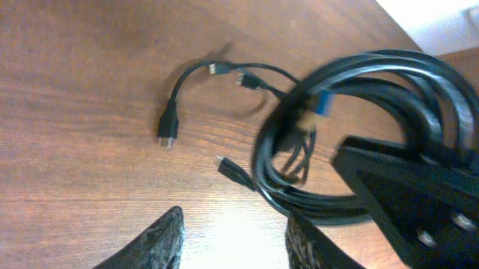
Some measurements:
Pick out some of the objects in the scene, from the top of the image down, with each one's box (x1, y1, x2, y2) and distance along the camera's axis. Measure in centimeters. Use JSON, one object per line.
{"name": "black cable", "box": [252, 50, 479, 225], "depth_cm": 12.0}
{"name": "black USB connector", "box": [209, 62, 234, 75], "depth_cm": 30.9}
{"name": "black USB connector", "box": [237, 74, 267, 90], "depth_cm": 34.2}
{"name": "black USB connector", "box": [157, 99, 179, 148], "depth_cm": 26.9}

